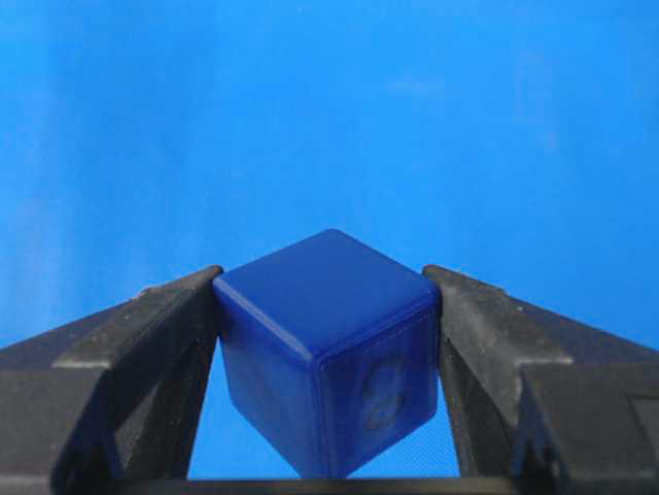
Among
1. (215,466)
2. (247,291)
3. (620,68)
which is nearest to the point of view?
(247,291)

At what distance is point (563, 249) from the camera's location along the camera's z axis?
298mm

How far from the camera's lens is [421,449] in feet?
0.866

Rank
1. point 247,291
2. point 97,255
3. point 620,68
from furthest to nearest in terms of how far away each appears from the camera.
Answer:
point 620,68 → point 97,255 → point 247,291

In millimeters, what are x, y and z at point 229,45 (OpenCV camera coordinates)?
(-50, -109, 347)

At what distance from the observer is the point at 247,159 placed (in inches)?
12.55

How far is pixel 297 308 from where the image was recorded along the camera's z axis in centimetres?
13.3

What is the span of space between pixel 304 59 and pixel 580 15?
147 mm

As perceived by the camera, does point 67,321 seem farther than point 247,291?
Yes

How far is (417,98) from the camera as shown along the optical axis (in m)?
0.332

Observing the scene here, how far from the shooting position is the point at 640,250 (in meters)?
0.297

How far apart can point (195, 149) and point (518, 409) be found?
0.829 feet

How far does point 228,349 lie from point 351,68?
0.225m

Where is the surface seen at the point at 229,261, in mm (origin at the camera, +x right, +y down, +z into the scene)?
(-43, 2, 297)

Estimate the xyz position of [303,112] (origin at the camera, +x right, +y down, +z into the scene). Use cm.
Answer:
(-1.1, -7.0, 32.9)

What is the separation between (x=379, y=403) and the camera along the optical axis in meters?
0.140

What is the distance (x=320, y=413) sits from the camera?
0.421 feet

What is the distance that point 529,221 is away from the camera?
0.996 feet

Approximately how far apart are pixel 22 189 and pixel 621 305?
0.898ft

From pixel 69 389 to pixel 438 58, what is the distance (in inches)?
11.59

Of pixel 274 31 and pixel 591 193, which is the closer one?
pixel 591 193

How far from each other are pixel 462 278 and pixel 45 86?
0.889ft

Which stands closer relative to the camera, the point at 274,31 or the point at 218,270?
the point at 218,270
